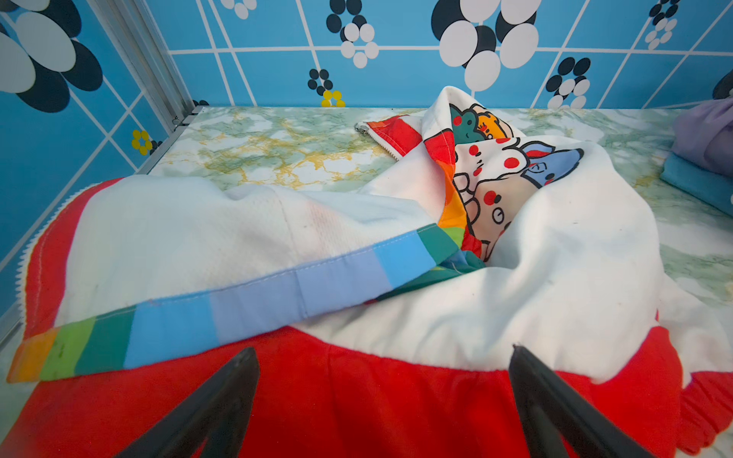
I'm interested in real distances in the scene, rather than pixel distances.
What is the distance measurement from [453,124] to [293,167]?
0.19 m

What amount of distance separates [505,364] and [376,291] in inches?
2.42

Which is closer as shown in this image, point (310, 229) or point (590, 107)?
point (310, 229)

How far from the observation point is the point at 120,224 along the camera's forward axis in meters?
0.13

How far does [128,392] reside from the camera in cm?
9.4

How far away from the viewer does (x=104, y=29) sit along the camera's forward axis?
308 mm

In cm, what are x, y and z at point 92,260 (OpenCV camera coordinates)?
(-15.0, 2.3, 13.2)

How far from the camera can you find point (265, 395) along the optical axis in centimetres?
10.3

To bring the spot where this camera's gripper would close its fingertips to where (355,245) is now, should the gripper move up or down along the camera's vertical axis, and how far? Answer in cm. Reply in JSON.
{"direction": "up", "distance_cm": 3.7}

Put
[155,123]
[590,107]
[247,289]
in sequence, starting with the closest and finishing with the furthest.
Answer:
[247,289], [155,123], [590,107]

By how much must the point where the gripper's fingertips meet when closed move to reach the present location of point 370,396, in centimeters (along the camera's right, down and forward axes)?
(-0.4, 2.1, 1.2)

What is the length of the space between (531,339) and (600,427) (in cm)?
5.1

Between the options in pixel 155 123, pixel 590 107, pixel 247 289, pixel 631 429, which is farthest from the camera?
pixel 590 107

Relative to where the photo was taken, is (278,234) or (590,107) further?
(590,107)

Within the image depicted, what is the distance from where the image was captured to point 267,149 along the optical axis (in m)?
0.32

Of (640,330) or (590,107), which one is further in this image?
(590,107)

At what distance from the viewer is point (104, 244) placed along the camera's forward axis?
0.435 feet

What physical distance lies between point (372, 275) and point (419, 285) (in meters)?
0.04

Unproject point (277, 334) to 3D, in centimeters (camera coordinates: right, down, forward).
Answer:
(-4.5, 4.9, 11.0)

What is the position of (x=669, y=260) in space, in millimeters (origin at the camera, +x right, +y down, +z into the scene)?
(255, 41, 228)

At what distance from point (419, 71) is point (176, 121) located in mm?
384

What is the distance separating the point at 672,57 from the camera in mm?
402

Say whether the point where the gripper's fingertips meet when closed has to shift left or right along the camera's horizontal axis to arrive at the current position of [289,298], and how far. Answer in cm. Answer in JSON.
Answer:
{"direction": "left", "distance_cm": 3.7}

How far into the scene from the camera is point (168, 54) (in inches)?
14.23

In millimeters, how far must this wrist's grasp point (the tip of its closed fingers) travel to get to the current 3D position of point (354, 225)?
54

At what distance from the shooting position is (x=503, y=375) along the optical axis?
10.8cm

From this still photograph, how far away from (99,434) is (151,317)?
0.120 ft
